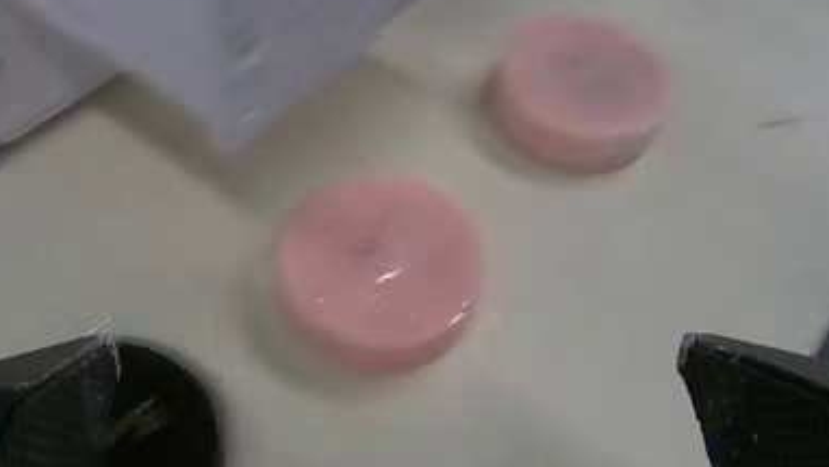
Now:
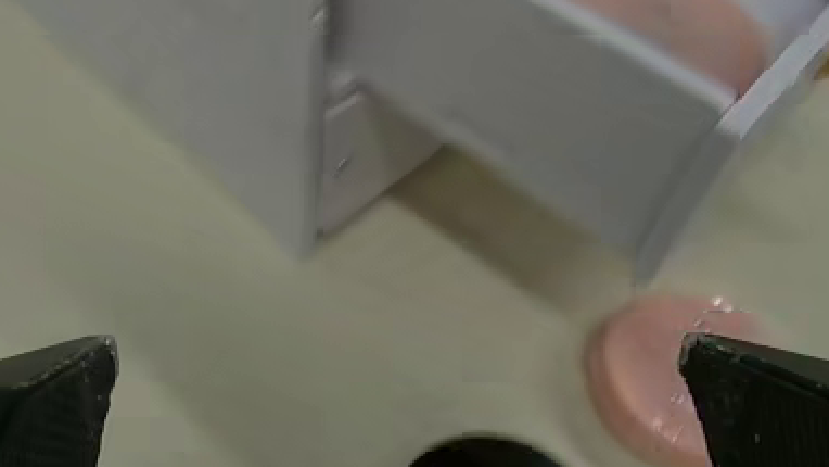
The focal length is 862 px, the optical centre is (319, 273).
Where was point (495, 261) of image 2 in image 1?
[196, 165]
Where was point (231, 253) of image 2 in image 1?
out of view
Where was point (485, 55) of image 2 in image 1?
out of view
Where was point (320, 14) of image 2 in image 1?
out of view
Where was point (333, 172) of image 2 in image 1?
out of view
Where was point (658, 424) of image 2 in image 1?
[335, 317]
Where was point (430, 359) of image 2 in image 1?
[112, 268]
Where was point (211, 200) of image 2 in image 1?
out of view
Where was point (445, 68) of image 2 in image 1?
out of view
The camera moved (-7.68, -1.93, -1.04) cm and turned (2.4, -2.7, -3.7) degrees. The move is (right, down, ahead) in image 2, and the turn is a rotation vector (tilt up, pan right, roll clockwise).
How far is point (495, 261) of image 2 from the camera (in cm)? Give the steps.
Same point in image 1: (196, 165)
Lens distortion: small
Without the rotation = (196, 165) rotated by (-2.4, 2.7, 3.7) degrees = (244, 196)
Parallax in x = 244 - 495 = -251 px
Pixels from centre = 244 - 319 = -75 px
Depth = (focal length * move right - pixels from centre * move ahead) / parallax = (862 * (-7.68) - (-75) * (-1.04)) / (-251) = (-6620.16 - 78) / (-251) = -6698.16 / (-251) = 26.7 cm
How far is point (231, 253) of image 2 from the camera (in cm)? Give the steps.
Same point in image 1: out of view, so can't triangulate
Depth ≈ 26.5 cm
